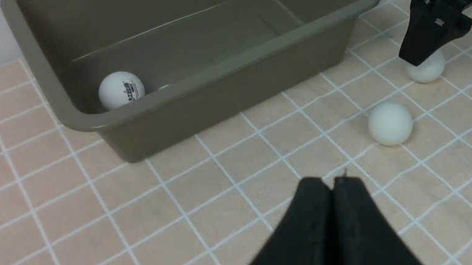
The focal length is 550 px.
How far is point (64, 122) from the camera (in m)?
0.407
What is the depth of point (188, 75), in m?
0.576
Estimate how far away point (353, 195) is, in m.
0.104
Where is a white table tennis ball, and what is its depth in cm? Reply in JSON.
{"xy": [388, 117], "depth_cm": 49.4}
